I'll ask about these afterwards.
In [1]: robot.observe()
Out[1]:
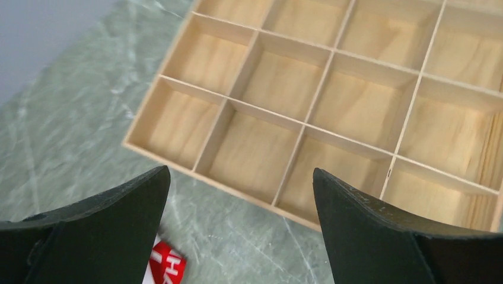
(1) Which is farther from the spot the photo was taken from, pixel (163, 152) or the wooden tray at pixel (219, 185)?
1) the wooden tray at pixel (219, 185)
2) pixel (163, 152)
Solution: 2
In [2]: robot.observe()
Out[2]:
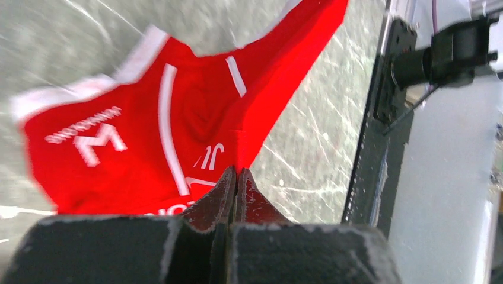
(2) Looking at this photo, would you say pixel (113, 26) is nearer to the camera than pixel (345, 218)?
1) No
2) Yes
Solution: 2
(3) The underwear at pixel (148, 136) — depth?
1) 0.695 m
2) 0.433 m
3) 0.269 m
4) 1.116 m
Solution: 3
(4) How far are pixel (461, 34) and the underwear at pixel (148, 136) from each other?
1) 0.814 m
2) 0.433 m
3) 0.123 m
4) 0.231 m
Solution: 2
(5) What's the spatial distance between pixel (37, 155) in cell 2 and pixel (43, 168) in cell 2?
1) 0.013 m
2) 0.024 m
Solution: 1
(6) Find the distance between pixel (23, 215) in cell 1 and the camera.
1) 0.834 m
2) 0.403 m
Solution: 2
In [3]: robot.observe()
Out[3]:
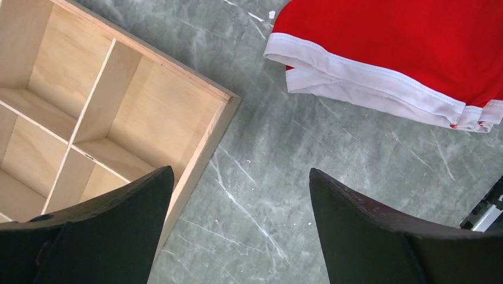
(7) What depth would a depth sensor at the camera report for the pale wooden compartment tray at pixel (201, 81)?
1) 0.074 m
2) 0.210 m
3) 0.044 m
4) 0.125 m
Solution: 2
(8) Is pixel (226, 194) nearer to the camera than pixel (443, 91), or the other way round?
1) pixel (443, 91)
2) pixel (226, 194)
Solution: 1
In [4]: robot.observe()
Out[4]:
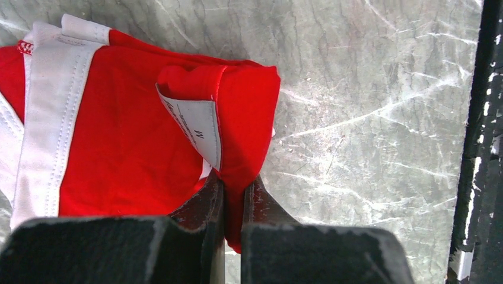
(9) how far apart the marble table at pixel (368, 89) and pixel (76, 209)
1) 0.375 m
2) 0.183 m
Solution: 2
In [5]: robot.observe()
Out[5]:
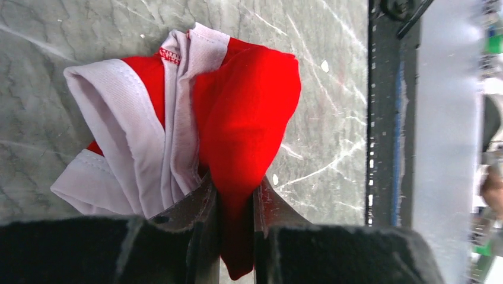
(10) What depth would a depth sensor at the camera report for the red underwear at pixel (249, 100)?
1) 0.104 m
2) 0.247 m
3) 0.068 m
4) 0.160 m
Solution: 1
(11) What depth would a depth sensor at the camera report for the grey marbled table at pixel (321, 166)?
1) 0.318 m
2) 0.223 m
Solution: 2
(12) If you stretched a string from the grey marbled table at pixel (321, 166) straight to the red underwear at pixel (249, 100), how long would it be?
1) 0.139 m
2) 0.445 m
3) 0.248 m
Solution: 1
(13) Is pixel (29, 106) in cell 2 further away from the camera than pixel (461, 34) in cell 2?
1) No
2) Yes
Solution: 1
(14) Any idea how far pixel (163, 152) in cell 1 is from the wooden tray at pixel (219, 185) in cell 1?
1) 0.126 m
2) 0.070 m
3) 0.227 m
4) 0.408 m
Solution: 1
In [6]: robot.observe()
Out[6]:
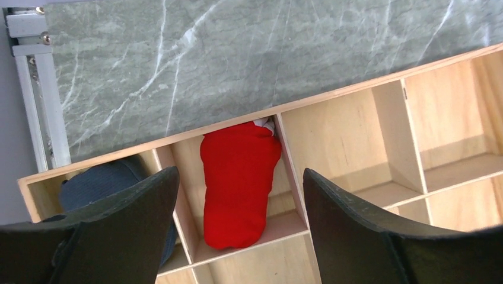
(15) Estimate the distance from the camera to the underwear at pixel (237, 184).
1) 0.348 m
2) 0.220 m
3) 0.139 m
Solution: 2
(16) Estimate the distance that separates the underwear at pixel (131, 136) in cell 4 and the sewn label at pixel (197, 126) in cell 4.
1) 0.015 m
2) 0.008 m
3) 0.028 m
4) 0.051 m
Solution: 4
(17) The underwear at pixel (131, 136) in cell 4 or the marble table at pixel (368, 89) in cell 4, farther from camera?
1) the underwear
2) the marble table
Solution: 2
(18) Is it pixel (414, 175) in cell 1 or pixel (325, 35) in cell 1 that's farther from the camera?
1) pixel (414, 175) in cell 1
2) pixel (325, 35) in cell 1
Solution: 2
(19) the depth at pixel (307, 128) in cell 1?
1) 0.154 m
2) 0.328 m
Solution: 2
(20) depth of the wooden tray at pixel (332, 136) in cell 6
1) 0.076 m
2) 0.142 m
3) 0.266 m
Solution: 3
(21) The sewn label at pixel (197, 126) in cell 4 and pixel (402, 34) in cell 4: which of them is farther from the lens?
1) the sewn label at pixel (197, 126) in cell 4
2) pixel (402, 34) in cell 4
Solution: 2
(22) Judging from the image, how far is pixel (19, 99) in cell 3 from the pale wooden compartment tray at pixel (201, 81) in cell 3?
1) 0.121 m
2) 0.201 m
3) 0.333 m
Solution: 2
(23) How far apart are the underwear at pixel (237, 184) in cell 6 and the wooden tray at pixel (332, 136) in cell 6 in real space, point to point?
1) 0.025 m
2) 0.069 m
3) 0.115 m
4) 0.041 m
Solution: 3
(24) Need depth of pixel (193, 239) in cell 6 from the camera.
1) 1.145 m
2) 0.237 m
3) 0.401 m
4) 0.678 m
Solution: 2
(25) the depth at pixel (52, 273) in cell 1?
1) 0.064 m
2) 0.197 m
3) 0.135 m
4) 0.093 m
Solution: 1
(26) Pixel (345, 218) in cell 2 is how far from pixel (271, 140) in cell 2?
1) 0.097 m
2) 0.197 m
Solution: 2
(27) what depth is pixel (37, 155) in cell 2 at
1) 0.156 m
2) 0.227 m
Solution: 2
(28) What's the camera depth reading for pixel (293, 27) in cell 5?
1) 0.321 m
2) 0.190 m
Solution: 2
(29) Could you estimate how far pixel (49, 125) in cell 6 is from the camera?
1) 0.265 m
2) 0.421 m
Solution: 1
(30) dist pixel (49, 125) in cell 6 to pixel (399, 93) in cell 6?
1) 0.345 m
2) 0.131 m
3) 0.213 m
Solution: 1
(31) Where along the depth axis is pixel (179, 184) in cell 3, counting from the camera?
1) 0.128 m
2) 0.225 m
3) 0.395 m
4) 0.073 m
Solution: 2
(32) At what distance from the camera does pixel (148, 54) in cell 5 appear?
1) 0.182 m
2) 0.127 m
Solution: 2
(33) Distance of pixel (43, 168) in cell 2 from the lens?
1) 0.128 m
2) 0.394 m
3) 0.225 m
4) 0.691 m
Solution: 3
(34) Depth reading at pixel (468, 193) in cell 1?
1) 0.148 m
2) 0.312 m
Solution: 2
